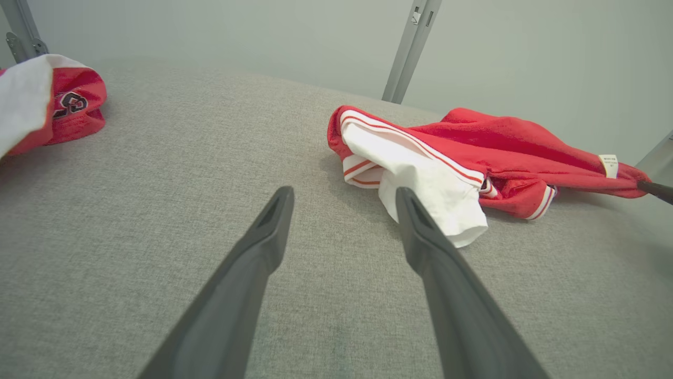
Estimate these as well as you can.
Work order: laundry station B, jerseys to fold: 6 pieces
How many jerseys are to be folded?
6 pieces
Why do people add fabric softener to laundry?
To make clothes feel softer
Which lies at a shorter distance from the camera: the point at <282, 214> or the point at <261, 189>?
The point at <282, 214>.
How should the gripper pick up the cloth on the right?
Pinch a loose fold gently and lift slowly so the fabric doesn't snag or stretch.
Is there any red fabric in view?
Yes, there is.
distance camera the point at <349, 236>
0.205 m.
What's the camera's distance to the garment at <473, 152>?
0.264 m.
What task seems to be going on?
Handling or folding clothes
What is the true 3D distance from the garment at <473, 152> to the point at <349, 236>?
0.162 m.
